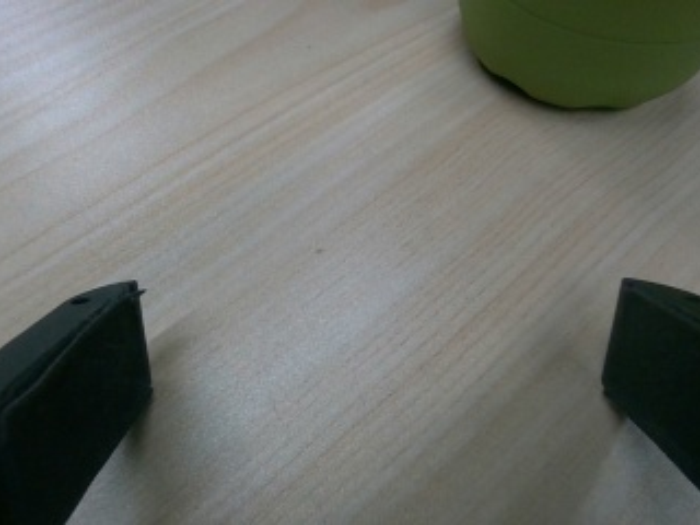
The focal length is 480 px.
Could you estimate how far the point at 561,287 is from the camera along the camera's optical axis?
0.11m

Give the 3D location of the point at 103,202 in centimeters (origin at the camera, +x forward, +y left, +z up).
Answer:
(11.5, 6.1, 1.5)

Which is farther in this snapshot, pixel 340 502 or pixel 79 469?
pixel 340 502

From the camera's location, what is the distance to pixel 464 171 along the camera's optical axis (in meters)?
0.12

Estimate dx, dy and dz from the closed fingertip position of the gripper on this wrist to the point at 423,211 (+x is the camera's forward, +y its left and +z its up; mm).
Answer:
(3, -11, 20)

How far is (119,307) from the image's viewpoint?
0.07m

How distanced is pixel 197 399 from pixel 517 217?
0.08 meters

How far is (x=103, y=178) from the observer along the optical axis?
119mm

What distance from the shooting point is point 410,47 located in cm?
14.4

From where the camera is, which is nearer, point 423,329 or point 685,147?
point 423,329

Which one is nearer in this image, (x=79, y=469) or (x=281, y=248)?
(x=79, y=469)

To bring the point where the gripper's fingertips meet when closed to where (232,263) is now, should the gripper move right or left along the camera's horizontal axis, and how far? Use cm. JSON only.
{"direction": "left", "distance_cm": 3.3}

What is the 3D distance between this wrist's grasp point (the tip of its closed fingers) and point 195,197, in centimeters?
5.1

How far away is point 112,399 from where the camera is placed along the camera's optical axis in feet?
0.24

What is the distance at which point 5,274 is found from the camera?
0.347 ft

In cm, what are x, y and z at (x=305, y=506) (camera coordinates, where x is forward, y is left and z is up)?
(8.6, 0.8, -4.5)

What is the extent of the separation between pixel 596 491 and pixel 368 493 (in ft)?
0.14

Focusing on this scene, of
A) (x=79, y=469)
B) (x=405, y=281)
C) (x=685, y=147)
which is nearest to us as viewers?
(x=79, y=469)

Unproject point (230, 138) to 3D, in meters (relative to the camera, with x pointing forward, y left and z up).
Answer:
(0.126, 0.032, 0.033)

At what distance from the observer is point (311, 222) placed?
0.375ft

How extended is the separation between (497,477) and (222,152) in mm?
99

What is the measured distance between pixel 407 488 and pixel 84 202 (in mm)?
99

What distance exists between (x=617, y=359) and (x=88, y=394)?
86mm

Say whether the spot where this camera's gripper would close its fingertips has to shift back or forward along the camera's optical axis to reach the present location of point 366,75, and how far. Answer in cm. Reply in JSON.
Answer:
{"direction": "forward", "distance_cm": 2.4}

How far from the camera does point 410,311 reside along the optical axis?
10.5 centimetres

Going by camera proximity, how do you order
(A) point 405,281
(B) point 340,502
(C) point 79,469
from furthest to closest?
(A) point 405,281, (B) point 340,502, (C) point 79,469

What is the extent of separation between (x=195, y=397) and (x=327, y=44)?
0.11 m
